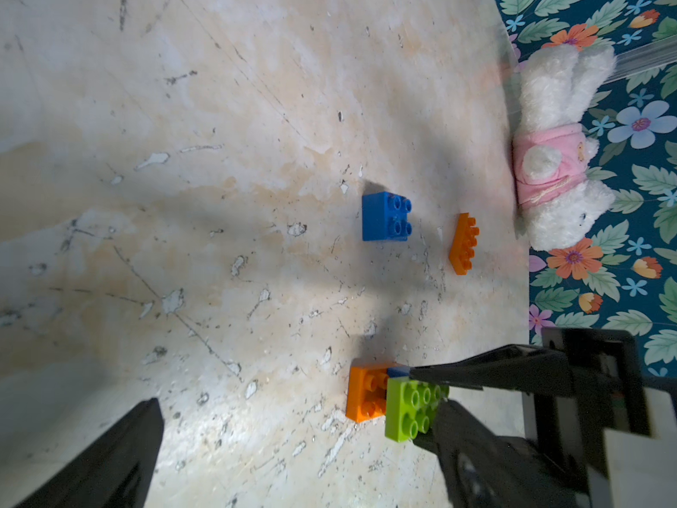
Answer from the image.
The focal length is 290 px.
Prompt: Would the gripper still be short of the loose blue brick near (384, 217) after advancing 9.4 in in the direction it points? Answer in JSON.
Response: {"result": false}

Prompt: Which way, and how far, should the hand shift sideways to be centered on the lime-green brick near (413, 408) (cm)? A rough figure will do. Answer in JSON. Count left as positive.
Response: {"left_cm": -7}

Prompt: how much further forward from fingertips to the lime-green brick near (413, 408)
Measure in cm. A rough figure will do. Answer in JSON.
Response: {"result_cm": 5}

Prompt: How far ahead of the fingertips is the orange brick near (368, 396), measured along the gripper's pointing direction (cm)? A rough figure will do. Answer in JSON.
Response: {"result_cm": 7}

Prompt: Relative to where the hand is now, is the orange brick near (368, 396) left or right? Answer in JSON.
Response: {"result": "right"}

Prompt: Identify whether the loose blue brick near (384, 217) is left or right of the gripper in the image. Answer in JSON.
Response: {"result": "right"}

